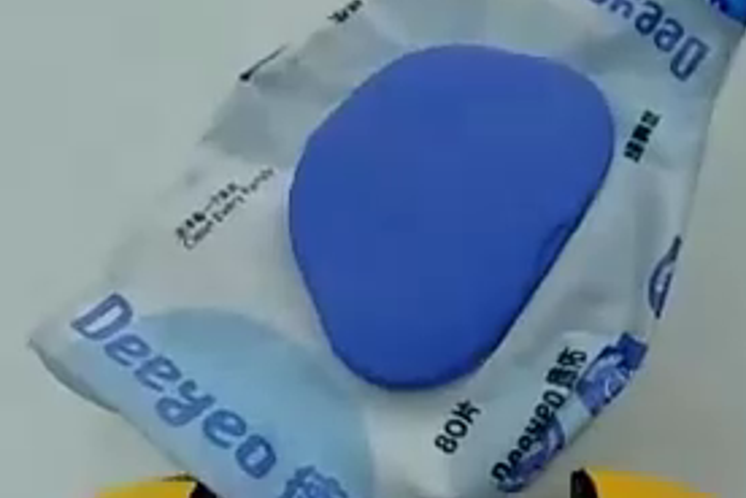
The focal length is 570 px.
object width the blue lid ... 7.4 cm.
